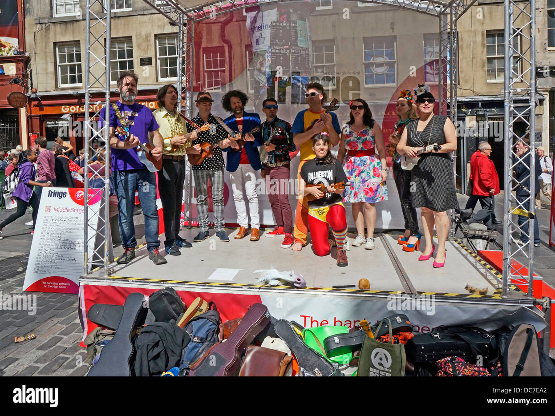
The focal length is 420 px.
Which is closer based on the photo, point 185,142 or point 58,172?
point 185,142

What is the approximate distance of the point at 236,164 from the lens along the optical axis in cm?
563

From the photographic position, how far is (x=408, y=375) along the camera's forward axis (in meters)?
2.96

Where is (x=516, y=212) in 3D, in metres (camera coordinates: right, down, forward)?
(2.00, 0.04, 3.55)

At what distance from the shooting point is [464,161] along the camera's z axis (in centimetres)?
1417

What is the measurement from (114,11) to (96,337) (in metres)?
15.7

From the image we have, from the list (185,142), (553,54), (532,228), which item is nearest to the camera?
(532,228)

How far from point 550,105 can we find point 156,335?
15.4 meters

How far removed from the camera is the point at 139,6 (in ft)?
50.6

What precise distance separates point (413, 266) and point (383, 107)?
2817 mm

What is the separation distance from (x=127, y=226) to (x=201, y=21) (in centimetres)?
382

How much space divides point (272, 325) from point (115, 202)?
329cm

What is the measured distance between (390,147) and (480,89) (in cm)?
1066

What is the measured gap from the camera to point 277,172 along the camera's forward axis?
5.20 meters

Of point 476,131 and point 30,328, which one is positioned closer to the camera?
point 30,328

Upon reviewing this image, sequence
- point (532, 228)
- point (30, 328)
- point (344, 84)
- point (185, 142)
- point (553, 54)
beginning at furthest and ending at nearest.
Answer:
point (553, 54) → point (344, 84) → point (185, 142) → point (30, 328) → point (532, 228)

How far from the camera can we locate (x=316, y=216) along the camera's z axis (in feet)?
14.9

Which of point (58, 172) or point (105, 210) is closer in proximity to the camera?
point (105, 210)

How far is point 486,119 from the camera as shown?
14.0 meters

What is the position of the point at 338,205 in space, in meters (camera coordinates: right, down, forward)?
(0.64, -0.03, 4.48)

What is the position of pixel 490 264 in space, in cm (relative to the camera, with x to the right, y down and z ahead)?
(218, 57, 432)

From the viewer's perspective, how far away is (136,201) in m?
11.0

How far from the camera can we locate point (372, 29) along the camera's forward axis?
20.2 feet
